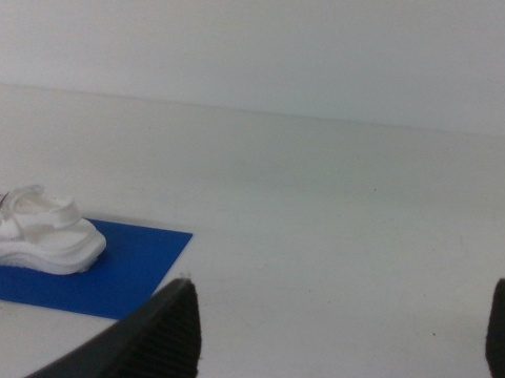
**Question:** How far apart are the fingertips and the shoe near (39, 236) (m)? Tell me briefly.
**Answer:** Measured from the fingertips, the shoe near (39, 236) is 0.314 metres away.

